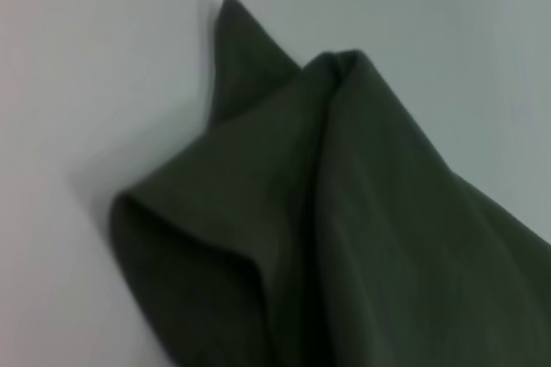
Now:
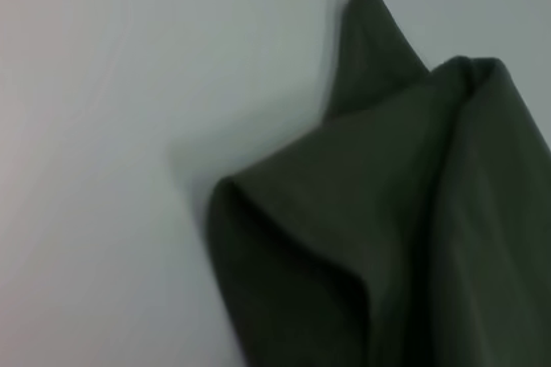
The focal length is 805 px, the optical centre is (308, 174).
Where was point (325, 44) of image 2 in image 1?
[201, 58]
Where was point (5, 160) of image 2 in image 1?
out of view
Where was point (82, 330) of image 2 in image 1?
[12, 338]
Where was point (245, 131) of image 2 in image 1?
[136, 148]
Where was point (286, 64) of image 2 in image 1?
[167, 82]
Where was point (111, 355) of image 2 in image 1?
[41, 356]
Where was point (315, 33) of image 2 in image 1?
[191, 50]
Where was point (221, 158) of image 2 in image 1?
[117, 174]
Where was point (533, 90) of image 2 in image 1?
[404, 70]
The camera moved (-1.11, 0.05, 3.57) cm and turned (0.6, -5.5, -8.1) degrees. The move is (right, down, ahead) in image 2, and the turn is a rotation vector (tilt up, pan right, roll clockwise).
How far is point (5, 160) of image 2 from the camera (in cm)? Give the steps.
Same point in image 1: out of view, so can't triangulate
Depth ≈ 17.0 cm
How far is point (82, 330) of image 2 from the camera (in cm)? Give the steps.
Same point in image 1: (12, 338)
Lens distortion: small
Corrected for the turn = (12, 338) rotated by (-0.6, 5.5, 8.1) degrees = (76, 305)
Disparity in y = 305 - 330 = -25 px
Pixels from centre = 305 - 174 = 131 px
Depth = (focal length × move down - pixels from centre × move ahead) / disparity = (805 × 0.05 - 131 × 3.57) / (-25) = (40.25 - 467.67) / (-25) = -427.42 / (-25) = 17.1 cm
